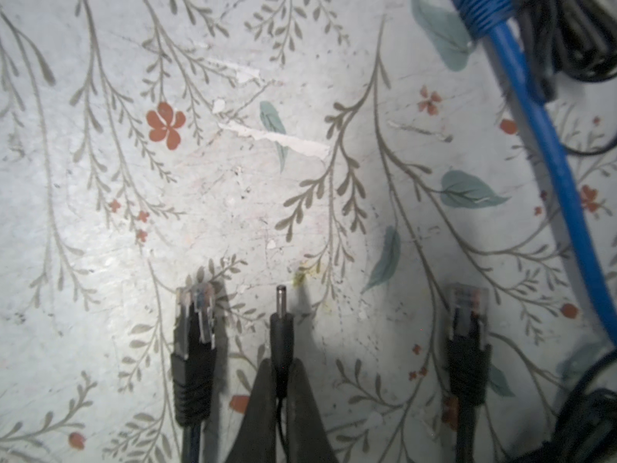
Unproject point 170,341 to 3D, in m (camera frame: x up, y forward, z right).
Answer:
(-0.038, 0.093, -0.052)

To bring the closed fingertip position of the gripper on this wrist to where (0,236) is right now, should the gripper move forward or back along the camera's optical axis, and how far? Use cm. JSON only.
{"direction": "back", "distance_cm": 1.7}

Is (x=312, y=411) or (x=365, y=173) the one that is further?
(x=365, y=173)

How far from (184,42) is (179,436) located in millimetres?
136

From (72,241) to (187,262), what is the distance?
3.9 cm

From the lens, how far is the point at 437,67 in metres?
0.109

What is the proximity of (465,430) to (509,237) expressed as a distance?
7.7cm

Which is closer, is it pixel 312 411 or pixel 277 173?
pixel 312 411

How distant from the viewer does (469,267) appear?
0.392 feet

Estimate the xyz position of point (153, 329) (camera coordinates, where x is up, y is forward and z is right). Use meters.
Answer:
(-0.034, 0.091, -0.058)

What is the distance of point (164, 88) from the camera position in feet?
0.282

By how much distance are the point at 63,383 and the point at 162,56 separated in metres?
0.114

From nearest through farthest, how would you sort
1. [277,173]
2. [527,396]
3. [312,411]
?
[312,411], [277,173], [527,396]

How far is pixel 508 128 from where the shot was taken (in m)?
0.118

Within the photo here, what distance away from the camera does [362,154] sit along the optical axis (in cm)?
10.4

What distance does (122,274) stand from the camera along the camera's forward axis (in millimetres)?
87

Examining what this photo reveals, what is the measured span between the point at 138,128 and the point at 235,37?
46mm

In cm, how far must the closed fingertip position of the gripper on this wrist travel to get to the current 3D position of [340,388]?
3.0

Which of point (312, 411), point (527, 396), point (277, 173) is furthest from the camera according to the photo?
point (527, 396)

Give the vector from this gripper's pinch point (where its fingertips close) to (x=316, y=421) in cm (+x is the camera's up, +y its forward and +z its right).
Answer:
(0.4, -2.8, 1.3)

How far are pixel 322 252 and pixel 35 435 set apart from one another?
0.121 meters

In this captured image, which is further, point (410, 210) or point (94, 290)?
point (410, 210)

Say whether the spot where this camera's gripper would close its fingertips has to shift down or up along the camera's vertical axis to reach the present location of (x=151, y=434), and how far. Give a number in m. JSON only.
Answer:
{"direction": "down", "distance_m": 0.023}

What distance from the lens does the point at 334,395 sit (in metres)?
0.110

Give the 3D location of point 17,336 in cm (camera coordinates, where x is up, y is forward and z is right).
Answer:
(-3.4, 8.1, -10.1)

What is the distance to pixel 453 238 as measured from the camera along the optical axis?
0.117 meters

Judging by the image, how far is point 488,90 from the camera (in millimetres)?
115
